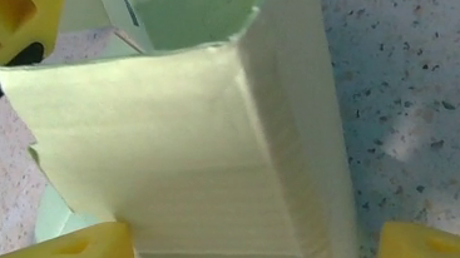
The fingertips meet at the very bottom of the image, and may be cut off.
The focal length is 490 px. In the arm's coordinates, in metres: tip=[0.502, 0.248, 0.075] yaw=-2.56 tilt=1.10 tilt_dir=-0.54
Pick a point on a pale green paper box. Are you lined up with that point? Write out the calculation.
Pale green paper box: pixel (208, 134)
Going straight down, the gripper lands at: (254, 246)
Gap right in the image ≈ 0.016 m (measured parallel to the ground, though from here the point appears left of the landing spot)
Gap up in the image ≈ 0.012 m
Image right, in the arm's axes = (cos(yaw), sin(yaw)) = (cos(-2.56), sin(-2.56)) = (-0.836, -0.549)
Image up, in the arm's axes = (-sin(yaw), cos(yaw)) = (0.549, -0.836)
Move = gap right · image right + gap up · image up = 0.016 · (-0.836, -0.549) + 0.012 · (0.549, -0.836) = (-0.007, -0.019) m
New position = tip + move = (0.502, 0.248) + (-0.007, -0.019) = (0.495, 0.229) m
Length of the move = √((-0.007)² + (-0.019)²) = 0.02025 m
Lined up (within 0.02 m)? 0.02025 ≥ 0.02, so no
